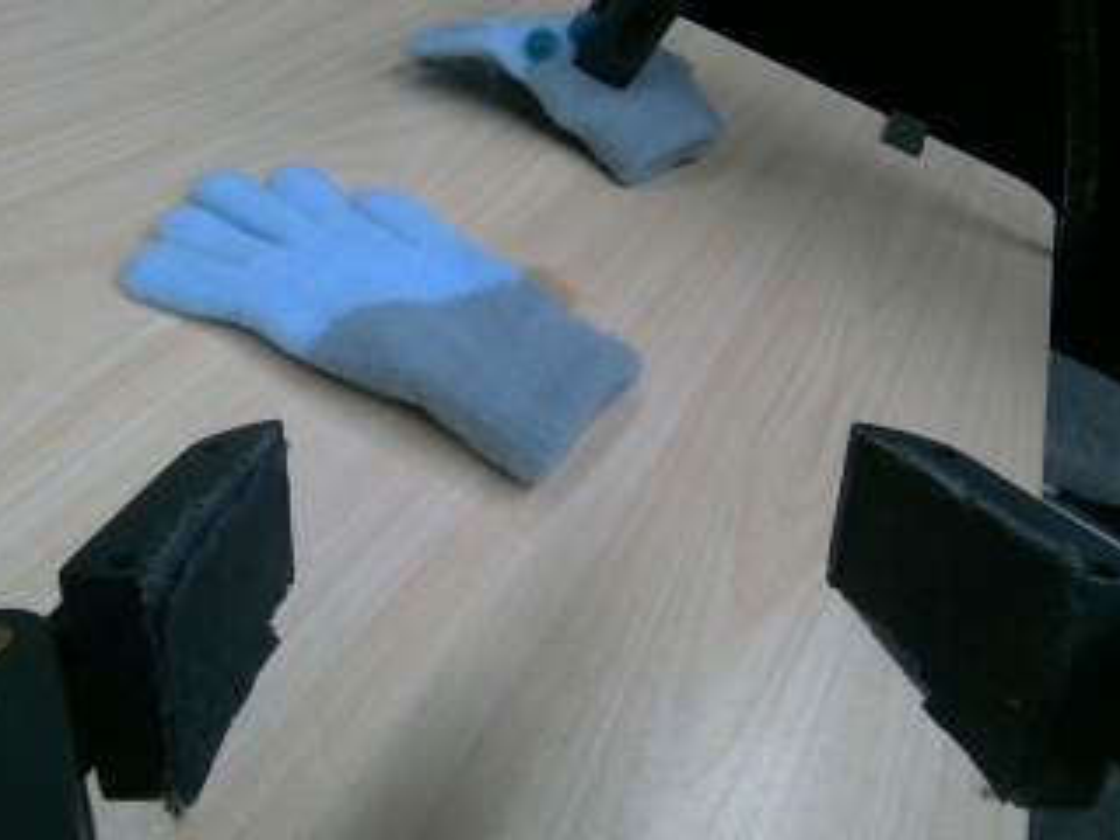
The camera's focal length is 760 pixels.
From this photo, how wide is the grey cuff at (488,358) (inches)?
2.3

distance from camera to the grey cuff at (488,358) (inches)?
7.3

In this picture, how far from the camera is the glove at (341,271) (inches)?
8.1

